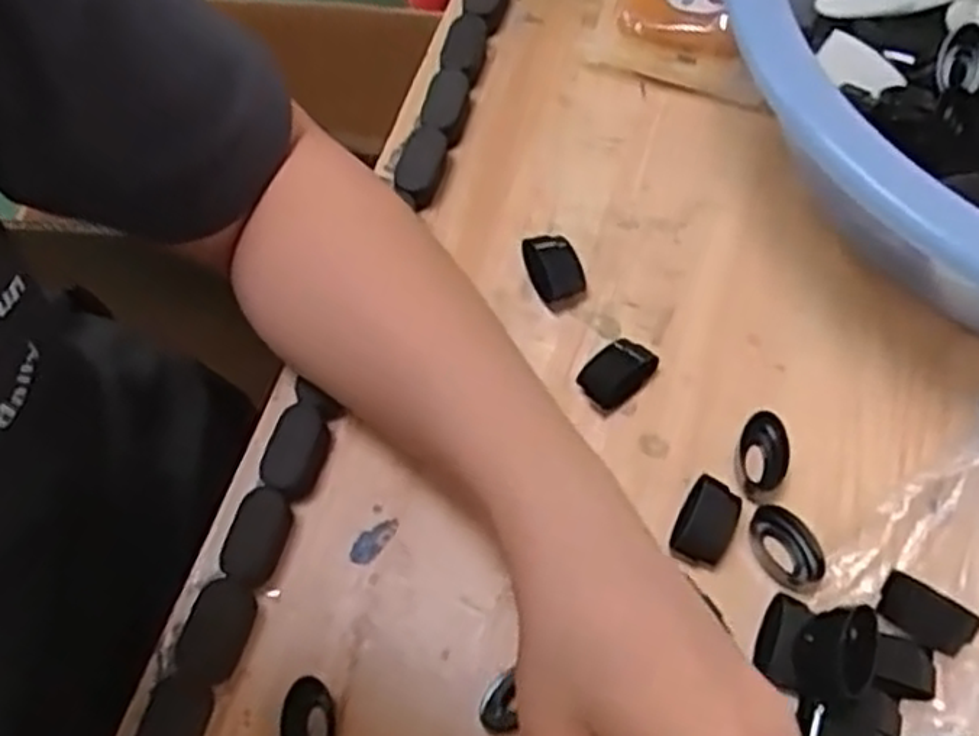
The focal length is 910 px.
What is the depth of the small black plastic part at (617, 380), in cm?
39.3
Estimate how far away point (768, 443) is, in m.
0.365
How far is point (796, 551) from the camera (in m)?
0.346
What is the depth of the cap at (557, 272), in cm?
40.9
